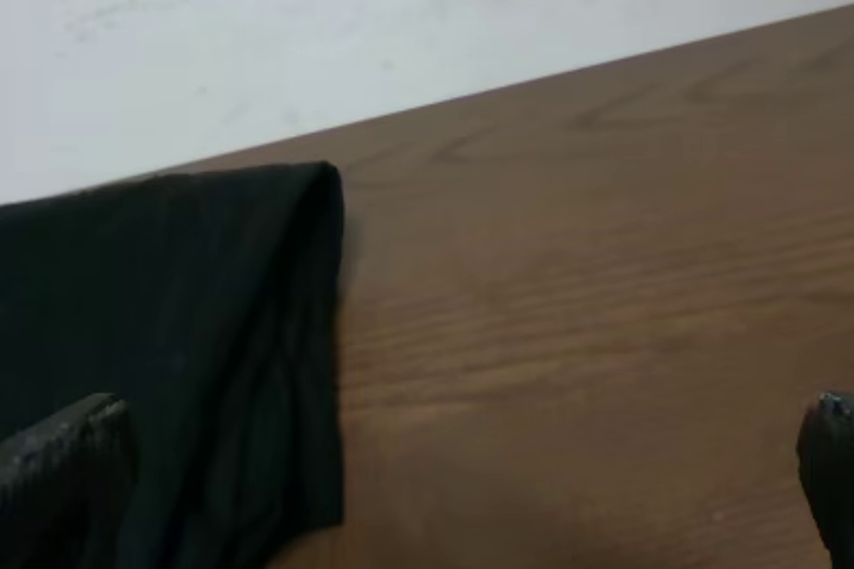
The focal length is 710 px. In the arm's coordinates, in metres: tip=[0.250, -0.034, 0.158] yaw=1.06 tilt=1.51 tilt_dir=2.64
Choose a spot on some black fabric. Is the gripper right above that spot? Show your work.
Black fabric: at (142, 289)
Spot straight below the gripper: below the image
Offset right in the image: about -0.157 m
Offset up in the image: about 0.174 m
Image right, in the arm's axes = (cos(yaw), sin(yaw)) = (cos(1.06), sin(1.06)) = (0.489, 0.872)
Image up, in the arm's axes = (-sin(yaw), cos(yaw)) = (-0.872, 0.489)
Move = offset right * image right + offset up * image up = -0.157 * (0.489, 0.872) + 0.174 * (-0.872, 0.489) = (-0.229, -0.052) m
Goal = tip + move = (0.250, -0.034) + (-0.229, -0.052) = (0.021, -0.086) m
Length of the move = sqrt((-0.229)^2 + (-0.052)^2) = 0.235 m
Lined up (within 0.02 m)? 0.235 >= 0.02, so no
